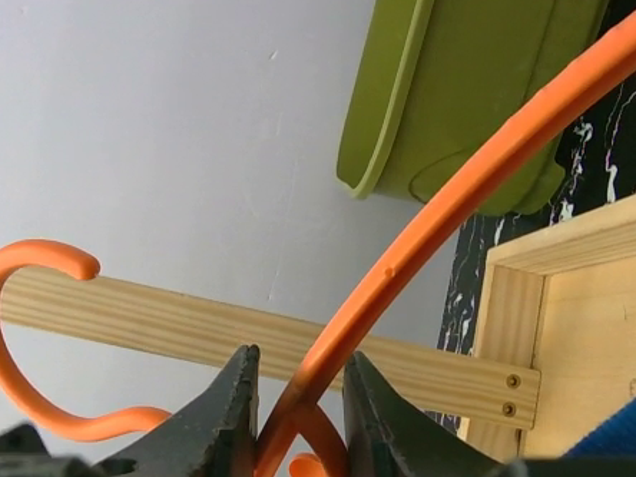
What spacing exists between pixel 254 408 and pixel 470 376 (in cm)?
35.2

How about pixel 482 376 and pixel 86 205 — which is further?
pixel 86 205

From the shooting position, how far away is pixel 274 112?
28.45 inches

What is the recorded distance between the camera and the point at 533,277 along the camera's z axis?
46.6 cm

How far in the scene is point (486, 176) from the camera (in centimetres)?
9.9

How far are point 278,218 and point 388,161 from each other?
26.8 cm

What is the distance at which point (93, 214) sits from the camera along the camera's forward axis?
0.677m

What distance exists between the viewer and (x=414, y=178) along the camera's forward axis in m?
0.479

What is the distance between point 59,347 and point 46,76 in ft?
1.076

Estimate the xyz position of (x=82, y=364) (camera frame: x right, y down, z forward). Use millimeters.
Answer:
(-281, 150, 652)

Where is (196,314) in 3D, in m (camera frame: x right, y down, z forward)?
(-0.080, 0.050, 0.367)

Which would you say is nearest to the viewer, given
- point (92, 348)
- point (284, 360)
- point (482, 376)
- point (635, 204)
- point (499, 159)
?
point (499, 159)

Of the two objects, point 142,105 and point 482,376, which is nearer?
point 482,376

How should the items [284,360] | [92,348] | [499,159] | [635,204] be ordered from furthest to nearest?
[92,348], [284,360], [635,204], [499,159]

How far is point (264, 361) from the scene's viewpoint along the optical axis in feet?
1.218

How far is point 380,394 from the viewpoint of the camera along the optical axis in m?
0.103

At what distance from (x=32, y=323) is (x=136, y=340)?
66 mm

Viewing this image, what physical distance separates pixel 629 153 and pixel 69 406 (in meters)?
0.626

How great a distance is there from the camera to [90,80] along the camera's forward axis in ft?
2.281

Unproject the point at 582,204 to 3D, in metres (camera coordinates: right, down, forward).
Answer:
(0.212, -0.027, 0.455)

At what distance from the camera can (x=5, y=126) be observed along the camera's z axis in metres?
0.675

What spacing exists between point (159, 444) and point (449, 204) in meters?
0.063
